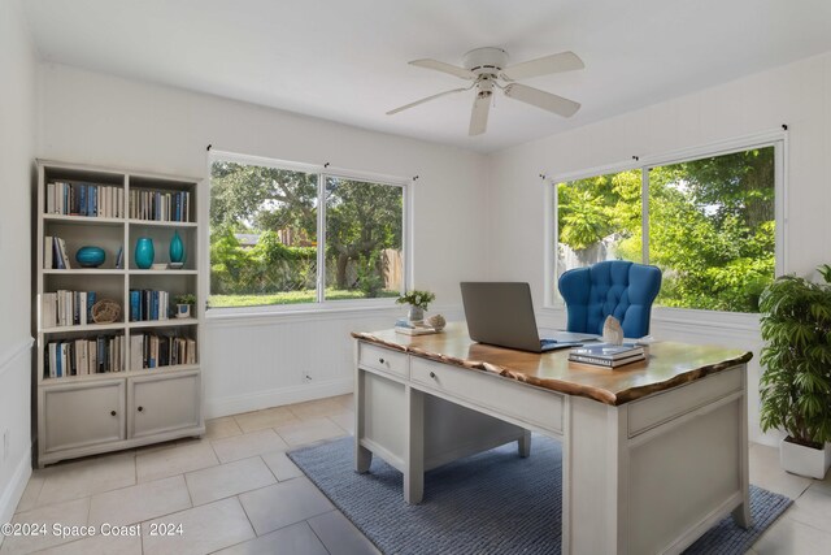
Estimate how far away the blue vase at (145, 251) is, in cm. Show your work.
Edges: (144, 236), (144, 269)
Real size ≈ 21.5 cm
Size in the image = 269 − 236 = 33 px
Focal length ≈ 450 px
Distance = focal length × real size / size in the image = 450 × 21.5 / 33 = 293.2 cm
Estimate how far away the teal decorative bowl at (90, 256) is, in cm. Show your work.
Edges: (75, 256), (106, 256)
Real size ≈ 19.2 cm
Size in the image = 106 − 75 = 31 px
Distance = focal length × real size / size in the image = 450 × 19.2 / 31 = 278.7 cm
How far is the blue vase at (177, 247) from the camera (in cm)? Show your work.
Edges: (177, 231), (177, 264)
Real size ≈ 23.0 cm
Size in the image = 264 − 231 = 33 px
Distance = focal length × real size / size in the image = 450 × 23.0 / 33 = 313.6 cm
